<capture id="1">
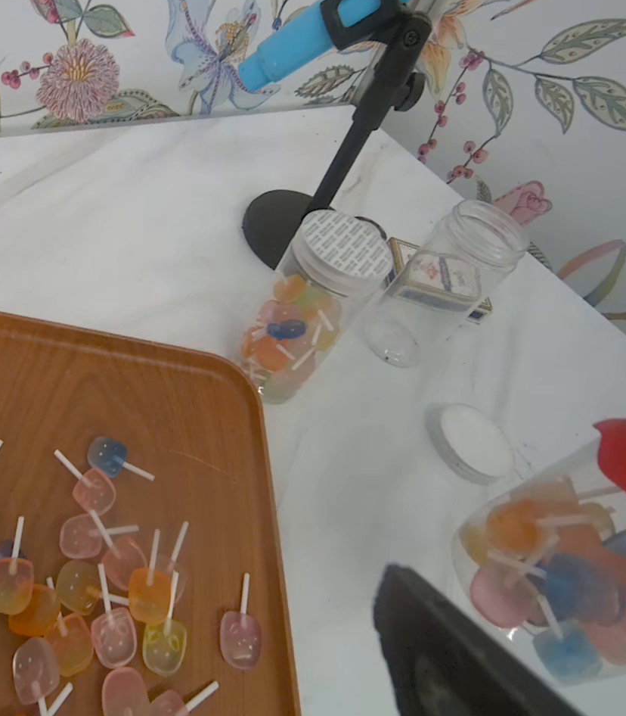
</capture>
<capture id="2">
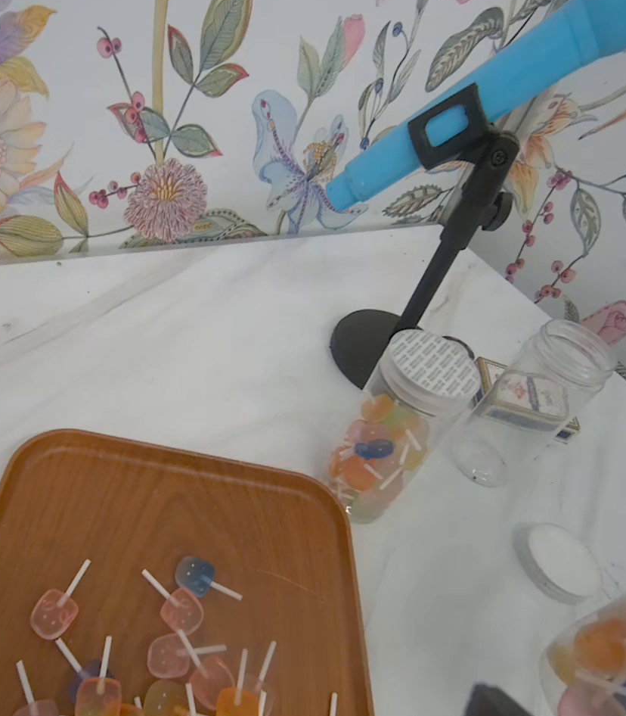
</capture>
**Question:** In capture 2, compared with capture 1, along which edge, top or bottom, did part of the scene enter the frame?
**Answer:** Top.

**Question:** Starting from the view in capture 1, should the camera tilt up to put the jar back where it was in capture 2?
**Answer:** Yes.

